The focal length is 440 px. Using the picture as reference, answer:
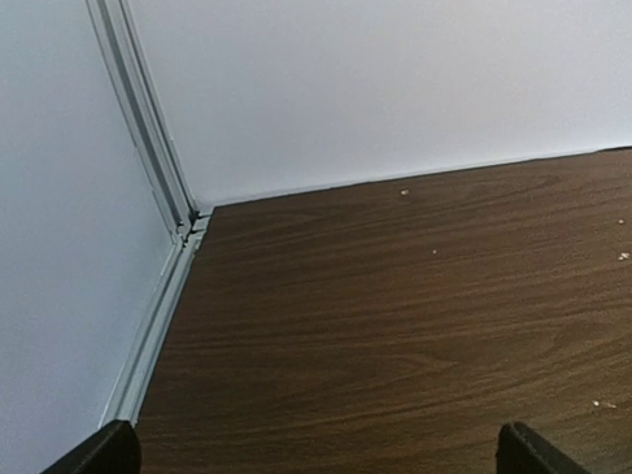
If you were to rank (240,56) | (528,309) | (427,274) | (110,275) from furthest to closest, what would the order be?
(240,56) → (110,275) → (427,274) → (528,309)

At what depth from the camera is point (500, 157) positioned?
0.44 meters

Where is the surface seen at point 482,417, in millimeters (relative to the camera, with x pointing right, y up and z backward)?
(90, -98, -211)

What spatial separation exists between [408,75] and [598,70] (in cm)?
22.4

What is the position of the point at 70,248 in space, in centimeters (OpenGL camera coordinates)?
(-19.1, -1.0, -30.4)

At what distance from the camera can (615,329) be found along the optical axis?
0.761 ft

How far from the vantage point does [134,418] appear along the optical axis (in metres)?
0.25

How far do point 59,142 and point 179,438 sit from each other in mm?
240

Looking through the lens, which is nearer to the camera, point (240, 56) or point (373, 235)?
point (373, 235)

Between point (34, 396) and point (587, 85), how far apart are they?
58.0 cm

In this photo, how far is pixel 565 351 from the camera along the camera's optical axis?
231mm

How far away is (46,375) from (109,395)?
0.248 ft

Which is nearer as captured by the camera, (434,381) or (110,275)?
(434,381)

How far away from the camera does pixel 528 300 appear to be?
0.27m

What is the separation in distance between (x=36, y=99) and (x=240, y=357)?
24.5 centimetres

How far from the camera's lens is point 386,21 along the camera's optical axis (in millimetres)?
383

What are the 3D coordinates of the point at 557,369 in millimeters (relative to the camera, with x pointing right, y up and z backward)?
(142, -78, -223)

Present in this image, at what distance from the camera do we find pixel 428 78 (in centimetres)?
41.2

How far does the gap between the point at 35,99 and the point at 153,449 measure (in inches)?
10.31

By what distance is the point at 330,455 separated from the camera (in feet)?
0.70

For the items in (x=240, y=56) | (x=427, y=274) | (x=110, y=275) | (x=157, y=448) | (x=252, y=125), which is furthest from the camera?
(x=252, y=125)

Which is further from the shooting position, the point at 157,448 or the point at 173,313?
the point at 173,313

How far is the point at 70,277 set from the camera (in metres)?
0.30
